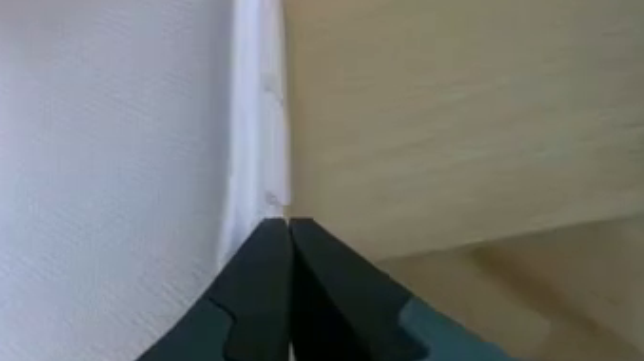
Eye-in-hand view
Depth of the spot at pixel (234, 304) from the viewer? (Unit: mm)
around 73 mm
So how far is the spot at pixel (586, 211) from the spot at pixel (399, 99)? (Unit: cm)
around 9.0 cm
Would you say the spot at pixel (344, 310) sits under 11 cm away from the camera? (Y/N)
Y
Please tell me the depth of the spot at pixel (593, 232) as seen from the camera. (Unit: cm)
around 26.5 cm
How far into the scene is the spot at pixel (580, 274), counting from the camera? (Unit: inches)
around 10.4 in
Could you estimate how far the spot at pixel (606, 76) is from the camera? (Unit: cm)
around 27.4 cm
